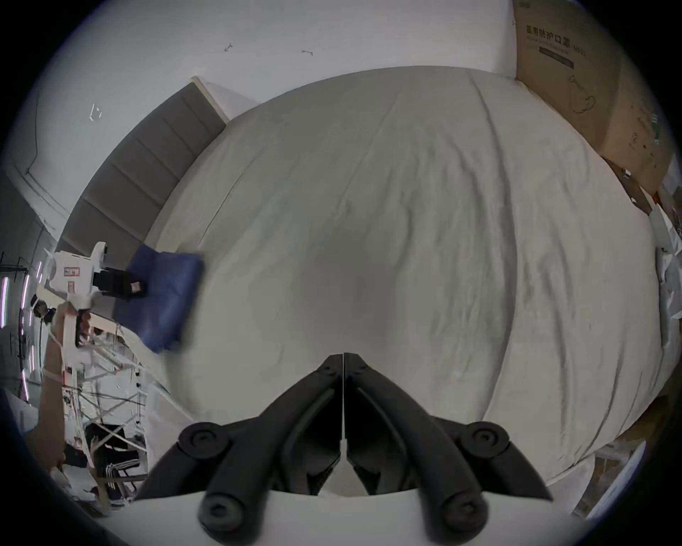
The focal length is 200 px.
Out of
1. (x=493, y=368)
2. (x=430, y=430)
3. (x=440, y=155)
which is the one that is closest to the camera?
(x=430, y=430)

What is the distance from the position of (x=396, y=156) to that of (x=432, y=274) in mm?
190

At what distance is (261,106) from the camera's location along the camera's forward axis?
2.313ft

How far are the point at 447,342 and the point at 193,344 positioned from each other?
326 mm

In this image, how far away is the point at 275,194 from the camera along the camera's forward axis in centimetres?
30.3

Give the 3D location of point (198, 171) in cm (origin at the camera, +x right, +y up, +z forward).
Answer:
(-51.1, 36.6, 54.7)

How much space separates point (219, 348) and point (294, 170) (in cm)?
30.3

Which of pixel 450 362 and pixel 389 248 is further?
pixel 389 248

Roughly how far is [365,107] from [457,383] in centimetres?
53.1

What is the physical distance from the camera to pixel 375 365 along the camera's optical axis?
0.540ft

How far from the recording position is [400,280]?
18.8cm

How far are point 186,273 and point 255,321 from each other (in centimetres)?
17.5

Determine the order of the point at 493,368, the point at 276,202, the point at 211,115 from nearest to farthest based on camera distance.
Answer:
the point at 493,368 → the point at 276,202 → the point at 211,115

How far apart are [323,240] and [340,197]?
0.225 ft

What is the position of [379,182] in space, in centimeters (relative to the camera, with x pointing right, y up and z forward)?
(5.1, 12.0, 24.6)

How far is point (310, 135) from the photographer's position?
1.179 feet

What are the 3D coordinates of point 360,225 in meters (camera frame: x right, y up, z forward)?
(0.022, 0.055, 0.227)

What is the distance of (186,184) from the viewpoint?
1.772ft

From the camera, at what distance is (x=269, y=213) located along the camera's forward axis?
286mm

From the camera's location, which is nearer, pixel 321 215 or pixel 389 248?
pixel 389 248

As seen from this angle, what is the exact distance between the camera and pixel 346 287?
0.20 metres

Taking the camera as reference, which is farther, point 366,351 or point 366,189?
point 366,189

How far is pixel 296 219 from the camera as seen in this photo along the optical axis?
10.36 inches
